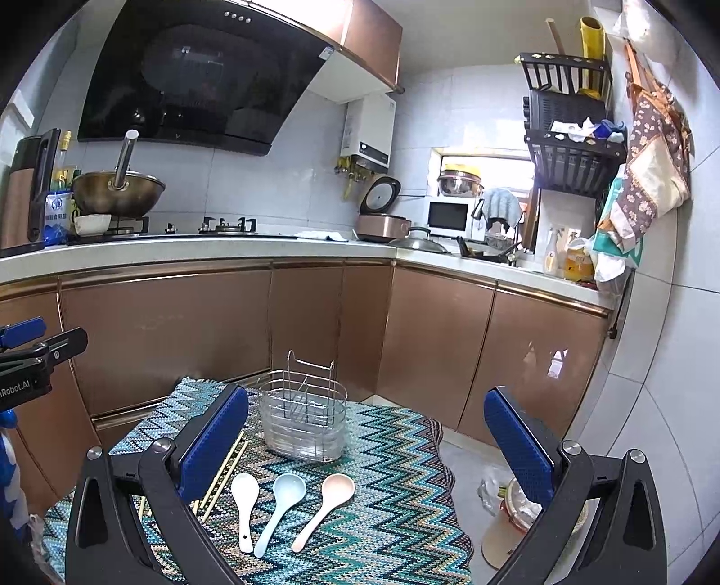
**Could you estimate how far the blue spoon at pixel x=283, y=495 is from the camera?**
The camera is 12.8 inches from the blue spoon at pixel x=283, y=495.

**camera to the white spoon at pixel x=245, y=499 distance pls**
It's roughly 11.9 inches from the lens.

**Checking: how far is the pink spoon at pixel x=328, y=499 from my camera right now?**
Its depth is about 13.1 inches.

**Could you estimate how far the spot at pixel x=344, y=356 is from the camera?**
Around 42.3 inches.

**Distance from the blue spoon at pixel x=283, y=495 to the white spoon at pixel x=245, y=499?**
Around 2.3 inches.

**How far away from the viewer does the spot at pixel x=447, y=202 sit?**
Roughly 59.9 inches from the viewpoint.

